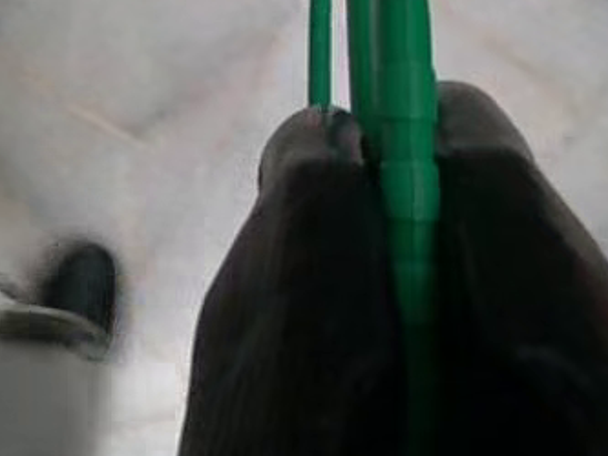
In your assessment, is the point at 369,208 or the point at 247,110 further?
the point at 247,110

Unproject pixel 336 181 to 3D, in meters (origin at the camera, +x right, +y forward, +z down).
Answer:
(0.003, 0.067, -0.004)

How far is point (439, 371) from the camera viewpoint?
0.066m

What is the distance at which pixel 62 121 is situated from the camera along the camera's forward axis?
61.1cm

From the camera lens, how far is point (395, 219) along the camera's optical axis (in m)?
0.068

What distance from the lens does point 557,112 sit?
26.61 inches

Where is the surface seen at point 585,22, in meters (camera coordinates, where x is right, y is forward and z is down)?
(0.255, 0.668, -0.187)

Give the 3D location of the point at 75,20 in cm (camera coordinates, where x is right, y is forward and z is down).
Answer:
(-19.2, 59.8, -17.4)

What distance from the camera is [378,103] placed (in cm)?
7.1

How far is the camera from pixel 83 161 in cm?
61.7

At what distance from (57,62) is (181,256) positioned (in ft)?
0.639

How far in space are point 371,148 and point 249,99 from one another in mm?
567

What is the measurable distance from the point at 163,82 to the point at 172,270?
0.161 meters

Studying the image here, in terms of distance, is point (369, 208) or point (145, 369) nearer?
point (369, 208)

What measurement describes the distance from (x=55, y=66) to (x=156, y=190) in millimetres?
135

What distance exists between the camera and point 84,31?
0.601m

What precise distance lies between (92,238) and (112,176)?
0.182ft

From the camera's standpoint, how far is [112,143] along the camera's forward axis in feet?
2.030

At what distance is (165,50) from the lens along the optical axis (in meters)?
0.611

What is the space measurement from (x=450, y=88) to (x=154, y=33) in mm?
566
